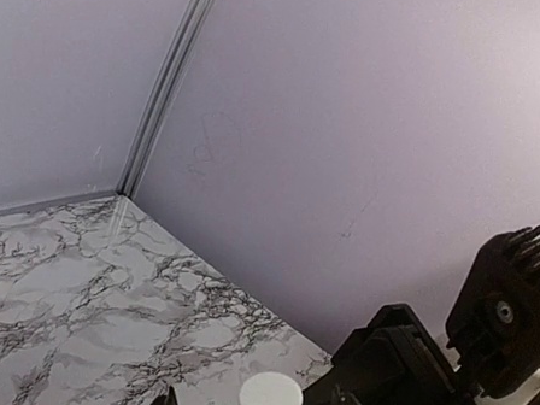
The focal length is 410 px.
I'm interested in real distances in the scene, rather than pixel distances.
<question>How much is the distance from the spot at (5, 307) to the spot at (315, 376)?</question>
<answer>The distance is about 45.6 centimeters.</answer>
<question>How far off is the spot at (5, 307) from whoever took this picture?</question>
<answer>Depth: 42.2 centimeters.</answer>
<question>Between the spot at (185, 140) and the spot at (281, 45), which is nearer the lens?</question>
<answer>The spot at (281, 45) is nearer the lens.</answer>
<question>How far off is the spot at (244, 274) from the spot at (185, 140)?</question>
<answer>Best guess: 28.9 centimeters.</answer>
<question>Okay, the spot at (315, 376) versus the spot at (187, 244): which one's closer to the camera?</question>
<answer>The spot at (315, 376) is closer to the camera.</answer>
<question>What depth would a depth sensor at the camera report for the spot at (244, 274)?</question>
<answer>That's 77.7 centimeters.</answer>
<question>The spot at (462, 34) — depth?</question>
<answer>Somewhere near 54.9 centimeters.</answer>
